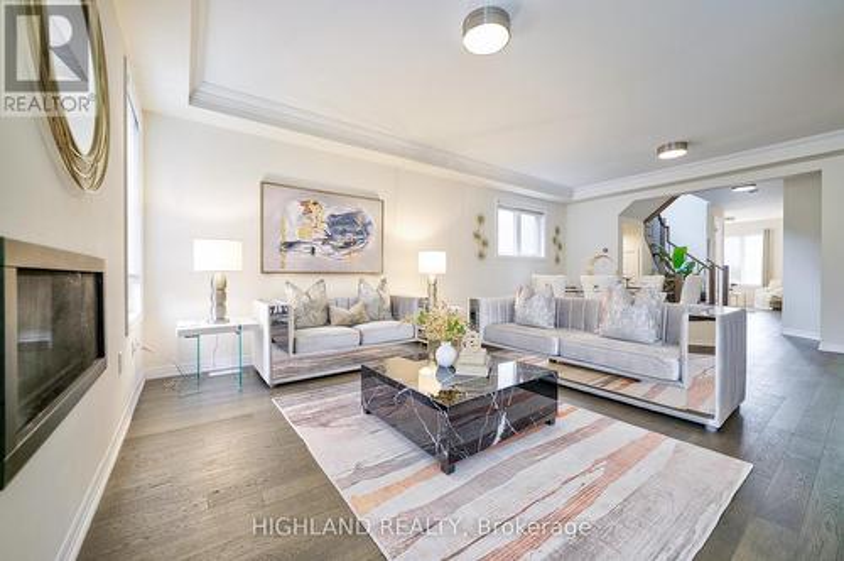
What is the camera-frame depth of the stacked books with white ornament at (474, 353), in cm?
237.9
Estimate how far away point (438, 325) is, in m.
2.41
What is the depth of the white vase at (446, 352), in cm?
241.2
